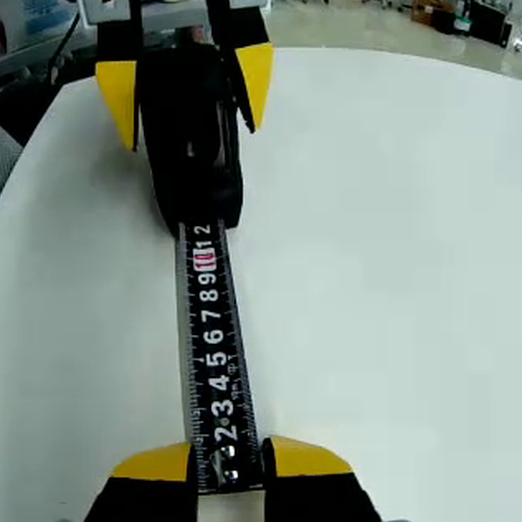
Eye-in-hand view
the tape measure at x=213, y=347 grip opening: 24 millimeters.
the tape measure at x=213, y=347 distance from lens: 140 millimeters.
